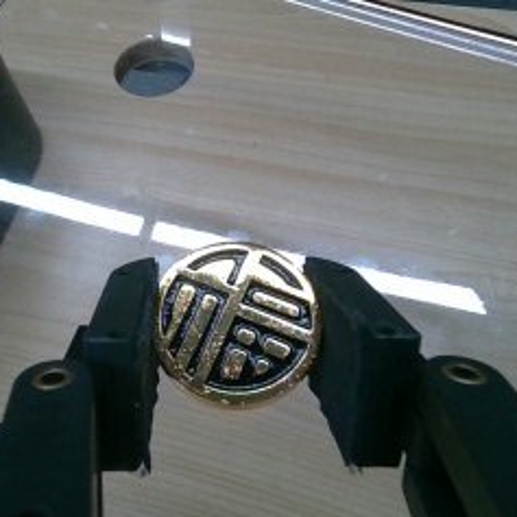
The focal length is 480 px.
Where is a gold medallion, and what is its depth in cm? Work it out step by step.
Position in the image: (238, 315)
Edge pixels: (237, 245), (237, 406)
Apparent span = 406 - 245 = 161 px
True span: about 3.0 cm
Depth = focal length * true span / apparent span = 480 * 3.0 / 161 = 8.9 cm
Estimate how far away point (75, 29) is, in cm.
31.7
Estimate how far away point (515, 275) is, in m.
0.220
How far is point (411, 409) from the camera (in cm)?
7.1
